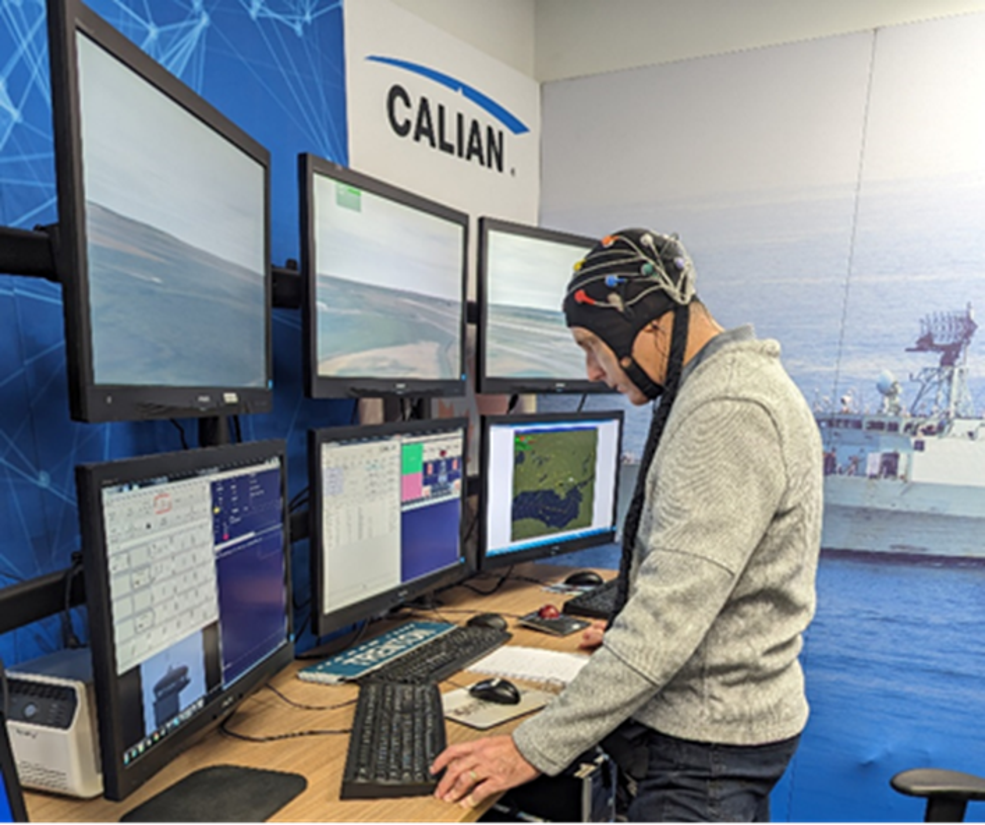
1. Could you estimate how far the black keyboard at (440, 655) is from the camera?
171 cm
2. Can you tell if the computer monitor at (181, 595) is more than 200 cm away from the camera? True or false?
False
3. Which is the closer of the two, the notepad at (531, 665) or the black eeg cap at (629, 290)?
The black eeg cap
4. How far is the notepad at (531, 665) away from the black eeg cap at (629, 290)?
67 cm
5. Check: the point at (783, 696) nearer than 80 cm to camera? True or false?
False
